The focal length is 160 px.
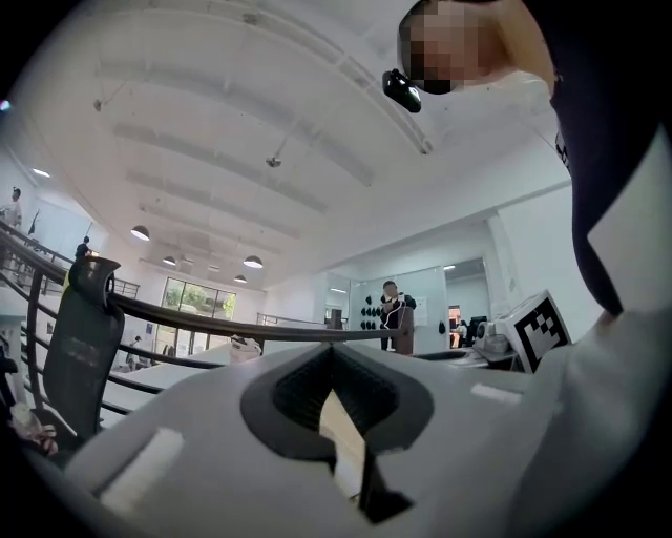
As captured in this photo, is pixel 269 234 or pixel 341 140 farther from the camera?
pixel 269 234

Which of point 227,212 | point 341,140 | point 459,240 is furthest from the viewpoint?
point 227,212

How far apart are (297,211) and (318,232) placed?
816mm

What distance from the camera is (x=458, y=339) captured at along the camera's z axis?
4.685 m

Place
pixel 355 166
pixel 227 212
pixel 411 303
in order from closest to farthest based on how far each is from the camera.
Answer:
pixel 411 303
pixel 355 166
pixel 227 212

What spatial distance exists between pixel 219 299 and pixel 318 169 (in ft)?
20.196

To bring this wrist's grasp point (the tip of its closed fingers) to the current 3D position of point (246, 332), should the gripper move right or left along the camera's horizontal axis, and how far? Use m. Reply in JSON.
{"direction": "left", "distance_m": 0.450}

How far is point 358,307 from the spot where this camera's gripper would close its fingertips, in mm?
4998

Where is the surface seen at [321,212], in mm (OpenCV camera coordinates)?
(-302, -1380, 3951)

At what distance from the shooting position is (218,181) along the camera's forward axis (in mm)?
2994

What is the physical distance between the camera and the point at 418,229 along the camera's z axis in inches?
76.24

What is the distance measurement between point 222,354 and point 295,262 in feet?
11.534

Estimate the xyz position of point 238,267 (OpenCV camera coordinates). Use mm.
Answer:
(-4004, 49, 6131)

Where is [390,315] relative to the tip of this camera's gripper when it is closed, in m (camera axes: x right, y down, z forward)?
(0.687, 0.557, 1.731)

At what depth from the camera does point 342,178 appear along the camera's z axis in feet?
9.728

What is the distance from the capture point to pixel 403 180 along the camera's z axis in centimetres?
227.9

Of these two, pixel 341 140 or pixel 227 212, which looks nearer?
pixel 341 140

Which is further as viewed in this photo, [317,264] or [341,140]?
[317,264]

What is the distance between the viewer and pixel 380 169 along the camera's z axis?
262.6 centimetres

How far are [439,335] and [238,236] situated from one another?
6523 millimetres

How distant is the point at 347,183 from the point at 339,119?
134.1 cm

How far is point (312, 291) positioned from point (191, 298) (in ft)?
17.257

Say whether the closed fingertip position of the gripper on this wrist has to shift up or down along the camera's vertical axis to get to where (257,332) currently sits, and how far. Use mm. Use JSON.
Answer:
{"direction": "down", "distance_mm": 293}

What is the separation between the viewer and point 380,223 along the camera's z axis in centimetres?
250.6

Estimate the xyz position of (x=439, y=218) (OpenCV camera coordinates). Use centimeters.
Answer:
(132.3, -60.4, 172.2)

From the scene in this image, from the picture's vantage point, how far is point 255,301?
6260mm

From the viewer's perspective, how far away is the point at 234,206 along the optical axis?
386.2 centimetres
